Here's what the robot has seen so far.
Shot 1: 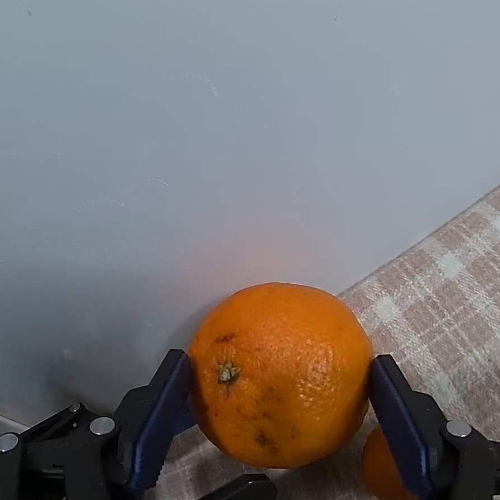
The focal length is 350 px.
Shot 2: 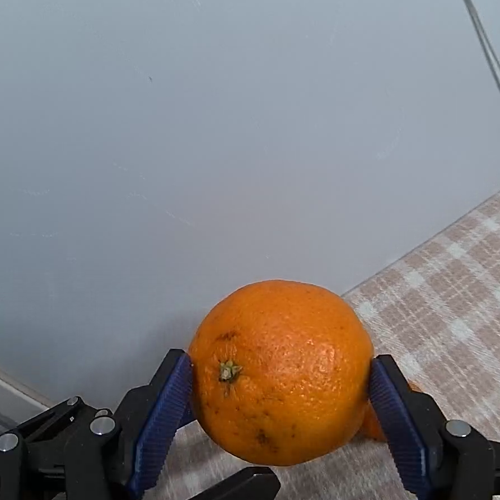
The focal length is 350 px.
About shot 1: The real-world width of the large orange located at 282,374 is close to 2.3 inches.
